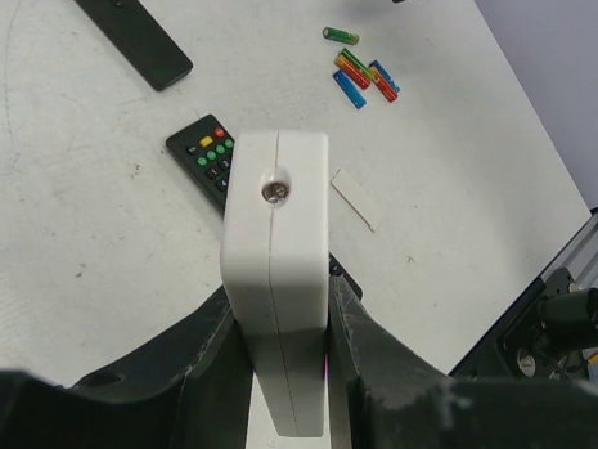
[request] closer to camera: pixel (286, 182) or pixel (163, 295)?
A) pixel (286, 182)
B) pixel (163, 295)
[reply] A) pixel (286, 182)
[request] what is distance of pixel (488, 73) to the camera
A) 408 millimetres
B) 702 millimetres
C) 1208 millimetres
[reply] B) 702 millimetres
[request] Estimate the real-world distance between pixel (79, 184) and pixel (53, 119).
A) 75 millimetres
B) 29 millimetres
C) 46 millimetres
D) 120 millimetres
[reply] C) 46 millimetres
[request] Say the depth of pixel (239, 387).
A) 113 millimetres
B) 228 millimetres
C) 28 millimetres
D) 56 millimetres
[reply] A) 113 millimetres
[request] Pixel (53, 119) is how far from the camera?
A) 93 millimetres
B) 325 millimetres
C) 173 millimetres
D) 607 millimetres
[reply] B) 325 millimetres
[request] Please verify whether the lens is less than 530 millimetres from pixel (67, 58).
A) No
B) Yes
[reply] B) Yes
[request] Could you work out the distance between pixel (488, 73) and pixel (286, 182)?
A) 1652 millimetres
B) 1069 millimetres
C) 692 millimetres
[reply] C) 692 millimetres
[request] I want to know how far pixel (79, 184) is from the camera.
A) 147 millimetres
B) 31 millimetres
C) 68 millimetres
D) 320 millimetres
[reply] D) 320 millimetres
